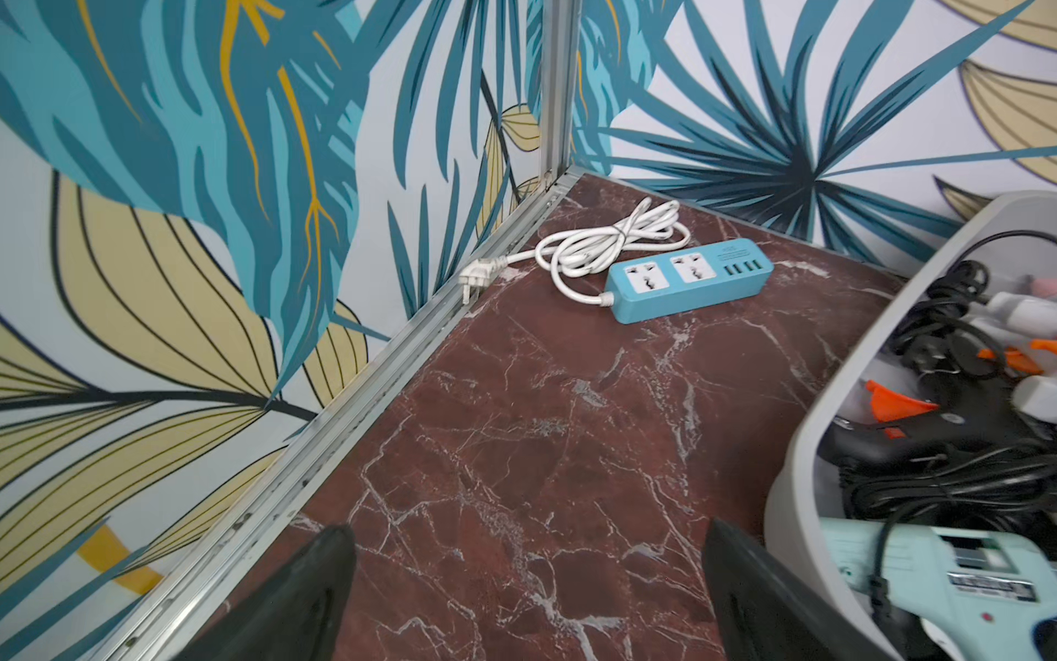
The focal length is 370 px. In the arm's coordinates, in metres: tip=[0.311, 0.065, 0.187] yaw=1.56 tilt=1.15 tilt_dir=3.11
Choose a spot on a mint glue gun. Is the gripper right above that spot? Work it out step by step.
Mint glue gun: at (944, 578)
Where the gripper would land: (512, 603)
Gap right in the image ~ 0.228 m
Gap up in the image ~ 0.005 m
Image right, in the arm's axes = (cos(yaw), sin(yaw)) = (cos(1.56), sin(1.56)) = (0.011, 1.000)
Image up, in the arm's axes = (-sin(yaw), cos(yaw)) = (-1.000, 0.011)
Move = gap right * image right + gap up * image up = 0.228 * (0.011, 1.000) + 0.005 * (-1.000, 0.011) = (-0.002, 0.228) m
New position = tip + move = (0.311, 0.065) + (-0.002, 0.228) = (0.309, 0.293) m
Length of the move = sqrt((-0.002)**2 + 0.228**2) = 0.228 m
Lined up (within 0.02 m)? 0.228 >= 0.02, so no
